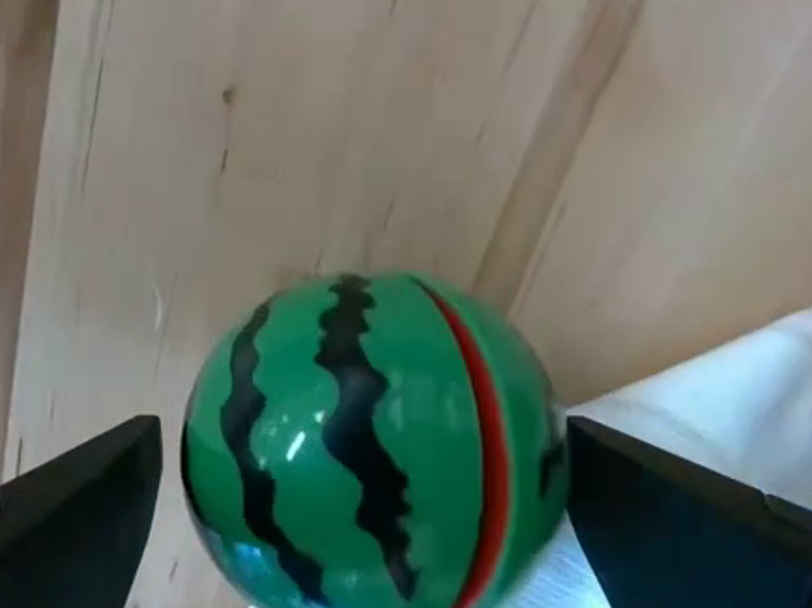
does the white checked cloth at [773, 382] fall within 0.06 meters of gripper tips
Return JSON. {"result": false}
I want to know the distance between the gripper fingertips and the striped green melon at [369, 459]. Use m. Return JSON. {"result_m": 0.031}
